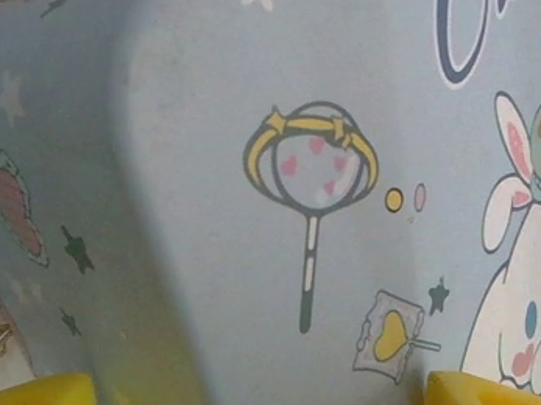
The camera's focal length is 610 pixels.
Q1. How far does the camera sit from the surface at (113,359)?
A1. Roughly 3.1in.

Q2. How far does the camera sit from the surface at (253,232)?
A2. Roughly 2.4in.

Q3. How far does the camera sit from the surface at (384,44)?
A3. Roughly 2.8in.

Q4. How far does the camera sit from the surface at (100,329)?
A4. Roughly 3.0in.

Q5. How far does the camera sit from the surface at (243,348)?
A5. Roughly 2.5in.

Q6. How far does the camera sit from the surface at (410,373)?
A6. Roughly 3.5in.

